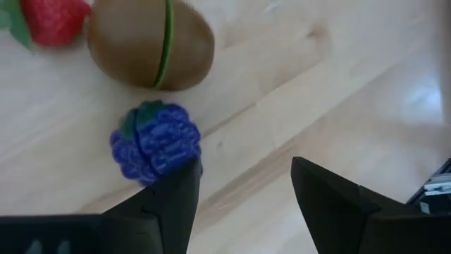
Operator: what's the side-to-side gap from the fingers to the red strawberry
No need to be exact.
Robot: Left: 3 inches
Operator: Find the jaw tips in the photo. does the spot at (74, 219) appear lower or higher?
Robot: Lower
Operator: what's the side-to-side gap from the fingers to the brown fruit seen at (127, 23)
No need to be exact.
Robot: Left: 2 inches
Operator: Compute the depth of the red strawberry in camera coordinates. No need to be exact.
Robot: 4 inches
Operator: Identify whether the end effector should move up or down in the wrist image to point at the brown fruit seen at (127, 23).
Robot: Up
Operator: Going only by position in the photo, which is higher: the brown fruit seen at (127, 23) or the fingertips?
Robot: The brown fruit seen at (127, 23)
